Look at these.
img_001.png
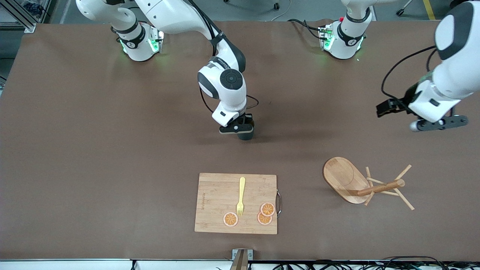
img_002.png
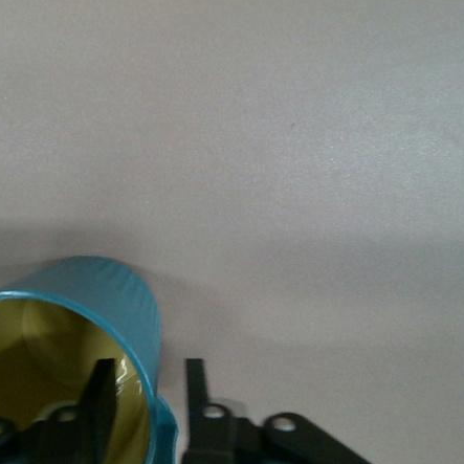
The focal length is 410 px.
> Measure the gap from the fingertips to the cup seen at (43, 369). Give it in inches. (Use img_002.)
2.9 inches.
